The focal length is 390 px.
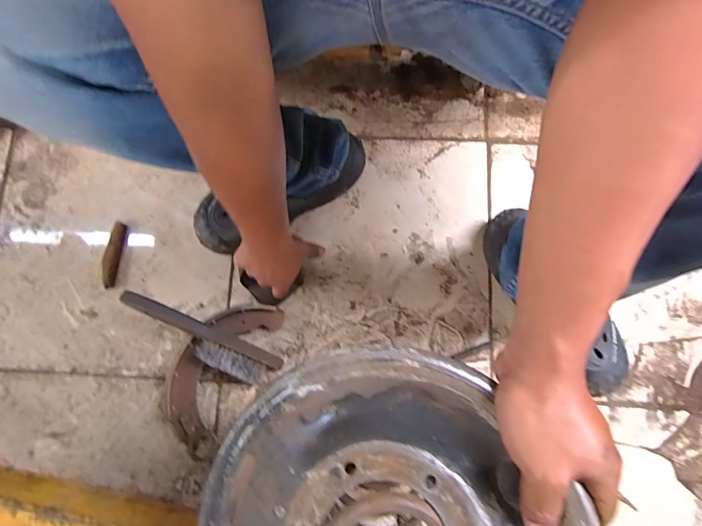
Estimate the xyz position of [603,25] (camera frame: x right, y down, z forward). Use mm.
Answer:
(128, -121, 198)

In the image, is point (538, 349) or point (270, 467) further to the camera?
point (270, 467)

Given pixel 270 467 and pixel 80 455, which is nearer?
pixel 270 467

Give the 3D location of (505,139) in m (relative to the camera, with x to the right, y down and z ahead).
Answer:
(0.257, -0.206, 0.647)

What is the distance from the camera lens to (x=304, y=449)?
29.5cm

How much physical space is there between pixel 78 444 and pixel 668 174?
73.8 cm

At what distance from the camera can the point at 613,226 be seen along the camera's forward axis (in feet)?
0.685

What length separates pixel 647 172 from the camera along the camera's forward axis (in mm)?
197

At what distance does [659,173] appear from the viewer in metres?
0.196

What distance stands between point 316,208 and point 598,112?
1.495ft

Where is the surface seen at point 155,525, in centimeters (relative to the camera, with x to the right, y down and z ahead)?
(-20.5, 27.5, 40.9)

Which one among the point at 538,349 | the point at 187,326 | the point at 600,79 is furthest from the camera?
the point at 187,326

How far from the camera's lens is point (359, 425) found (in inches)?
11.72

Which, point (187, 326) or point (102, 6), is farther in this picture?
point (187, 326)

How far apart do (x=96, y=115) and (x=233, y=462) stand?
0.956ft

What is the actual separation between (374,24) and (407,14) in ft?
0.136

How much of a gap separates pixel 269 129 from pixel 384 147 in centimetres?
36.0

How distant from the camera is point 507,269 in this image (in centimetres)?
51.1

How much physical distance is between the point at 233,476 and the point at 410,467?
0.434 ft

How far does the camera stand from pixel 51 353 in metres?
0.593

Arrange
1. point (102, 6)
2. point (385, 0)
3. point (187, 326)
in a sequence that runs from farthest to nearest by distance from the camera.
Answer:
point (187, 326) > point (385, 0) > point (102, 6)

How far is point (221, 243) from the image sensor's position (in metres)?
0.571

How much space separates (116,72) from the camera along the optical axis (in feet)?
0.939
